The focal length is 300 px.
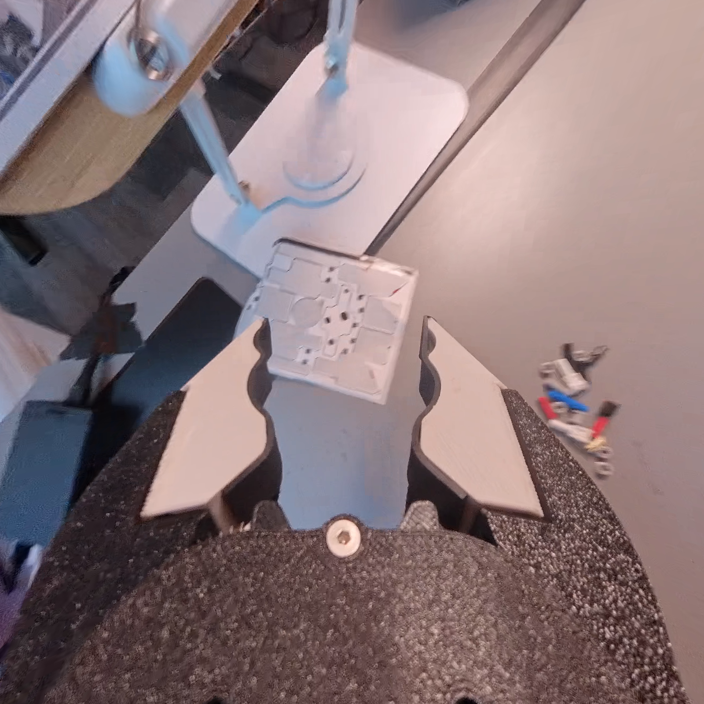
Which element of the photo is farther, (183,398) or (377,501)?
(377,501)

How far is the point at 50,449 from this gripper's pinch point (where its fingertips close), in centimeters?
25.8

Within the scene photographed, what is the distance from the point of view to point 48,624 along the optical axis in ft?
0.148

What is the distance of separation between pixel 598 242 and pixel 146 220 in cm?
143.9

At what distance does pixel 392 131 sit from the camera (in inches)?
9.93

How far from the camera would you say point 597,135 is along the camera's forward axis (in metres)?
0.225

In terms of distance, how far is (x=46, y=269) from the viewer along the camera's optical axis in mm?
1201

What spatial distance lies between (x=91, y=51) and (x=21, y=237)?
1738mm

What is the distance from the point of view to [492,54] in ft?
0.825

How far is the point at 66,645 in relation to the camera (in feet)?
0.142

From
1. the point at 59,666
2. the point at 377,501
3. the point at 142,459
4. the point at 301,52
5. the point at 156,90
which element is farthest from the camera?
the point at 301,52

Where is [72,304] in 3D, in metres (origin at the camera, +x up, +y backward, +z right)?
(0.185, -1.150, -1.089)

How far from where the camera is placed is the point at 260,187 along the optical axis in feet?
0.857

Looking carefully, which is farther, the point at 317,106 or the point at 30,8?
the point at 317,106

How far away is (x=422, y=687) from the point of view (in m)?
0.038

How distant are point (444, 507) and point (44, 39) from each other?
0.550 feet

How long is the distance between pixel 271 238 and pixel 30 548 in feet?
1.000

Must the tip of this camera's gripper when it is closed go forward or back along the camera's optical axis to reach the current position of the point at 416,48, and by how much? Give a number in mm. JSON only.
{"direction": "forward", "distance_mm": 113}

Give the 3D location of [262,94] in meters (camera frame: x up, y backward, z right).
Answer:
(1.039, -1.190, -0.361)

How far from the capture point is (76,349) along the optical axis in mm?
271

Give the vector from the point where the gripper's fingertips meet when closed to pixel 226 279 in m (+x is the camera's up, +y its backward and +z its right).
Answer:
(0.049, -0.108, -0.110)

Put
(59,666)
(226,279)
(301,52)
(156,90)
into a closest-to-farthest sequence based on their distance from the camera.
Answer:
(59,666)
(156,90)
(226,279)
(301,52)

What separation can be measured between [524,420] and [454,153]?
0.808 feet

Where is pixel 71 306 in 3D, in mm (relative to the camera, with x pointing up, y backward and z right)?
(178, -1150, -1093)

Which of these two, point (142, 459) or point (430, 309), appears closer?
point (142, 459)

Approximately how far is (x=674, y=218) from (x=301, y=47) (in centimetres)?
157.7

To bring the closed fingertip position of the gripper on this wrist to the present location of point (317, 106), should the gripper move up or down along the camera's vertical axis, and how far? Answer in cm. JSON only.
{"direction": "up", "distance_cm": 20.6}
